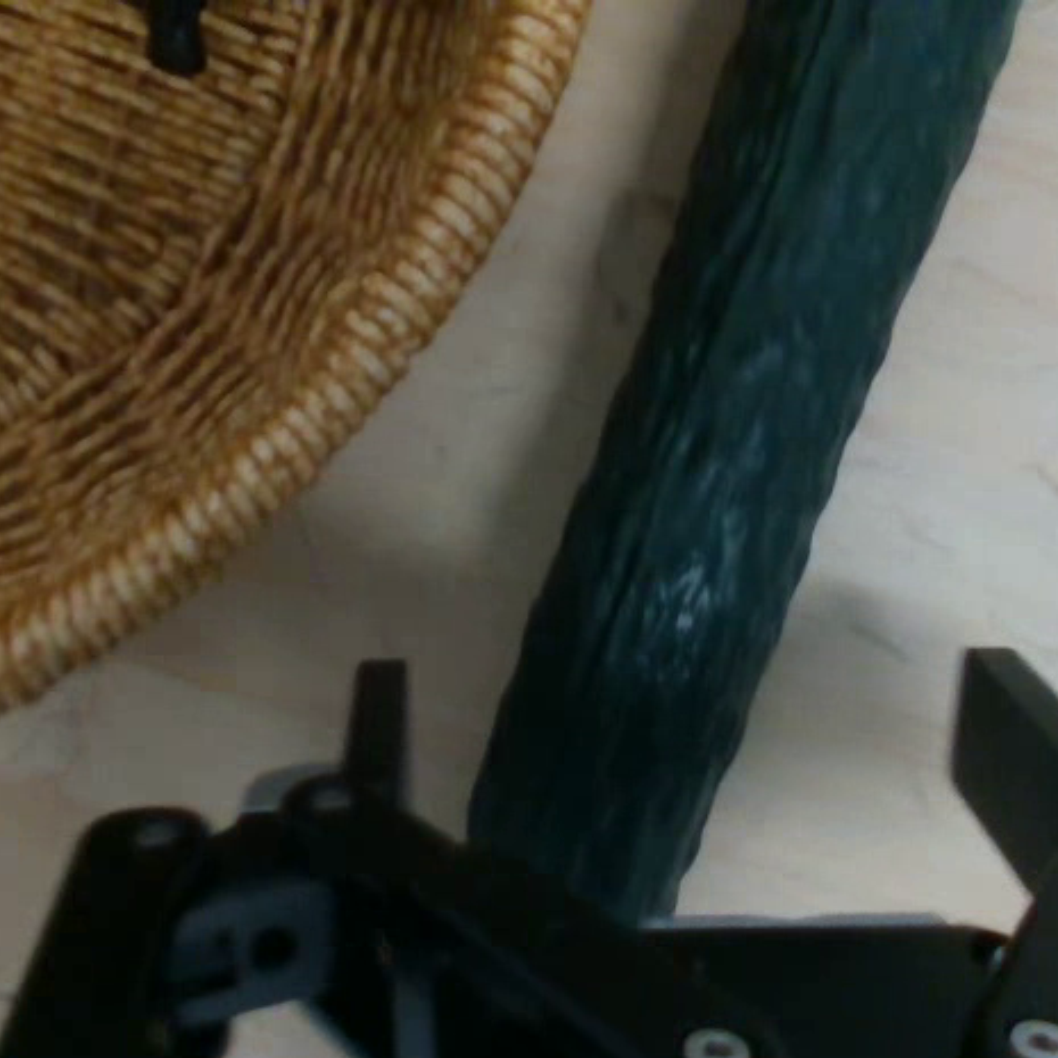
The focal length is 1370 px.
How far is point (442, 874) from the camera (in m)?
0.119
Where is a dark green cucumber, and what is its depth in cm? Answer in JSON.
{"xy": [852, 101], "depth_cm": 18.7}
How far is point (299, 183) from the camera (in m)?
0.214
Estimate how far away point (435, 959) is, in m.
0.116
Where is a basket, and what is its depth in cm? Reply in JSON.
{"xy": [78, 301], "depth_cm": 21.7}
